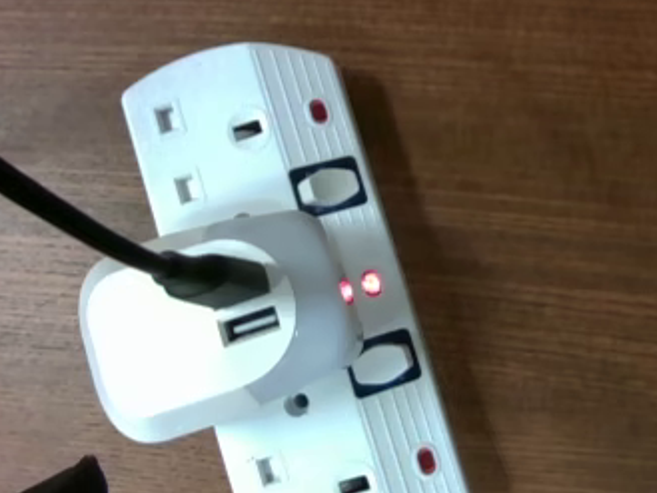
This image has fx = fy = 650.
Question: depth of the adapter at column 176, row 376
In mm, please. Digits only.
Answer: 164

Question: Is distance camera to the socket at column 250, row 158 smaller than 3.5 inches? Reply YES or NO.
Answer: NO

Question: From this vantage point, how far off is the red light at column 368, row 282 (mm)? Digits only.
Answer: 191

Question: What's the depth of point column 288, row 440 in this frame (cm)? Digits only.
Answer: 18.8

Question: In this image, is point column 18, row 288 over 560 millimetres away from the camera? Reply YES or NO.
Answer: NO

